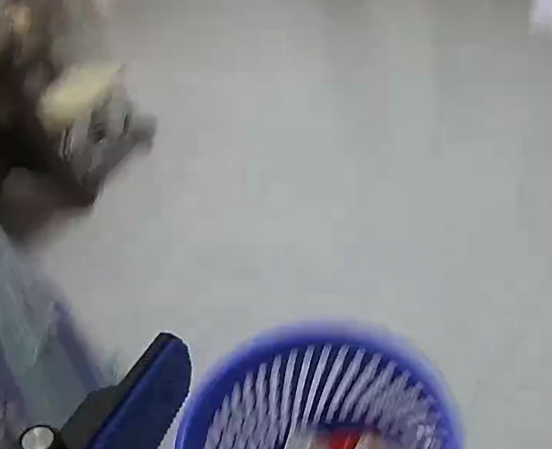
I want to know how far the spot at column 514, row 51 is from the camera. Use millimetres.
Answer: ~1241 millimeters
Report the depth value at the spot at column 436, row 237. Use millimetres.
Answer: ~814 millimeters
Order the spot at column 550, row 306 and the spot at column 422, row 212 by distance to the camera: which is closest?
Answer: the spot at column 550, row 306
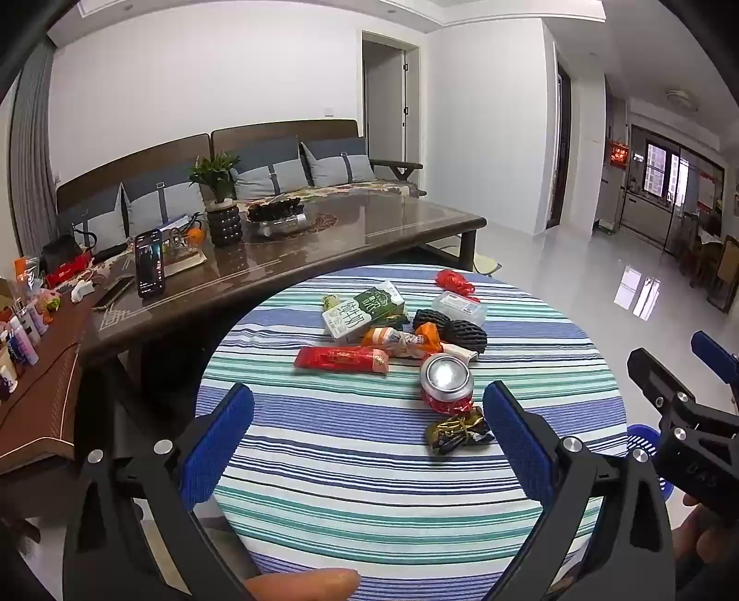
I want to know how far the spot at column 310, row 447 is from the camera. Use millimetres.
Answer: ~284 millimeters
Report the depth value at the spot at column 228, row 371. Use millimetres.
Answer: ~381 millimeters
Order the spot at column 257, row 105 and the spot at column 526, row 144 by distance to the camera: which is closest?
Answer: the spot at column 257, row 105
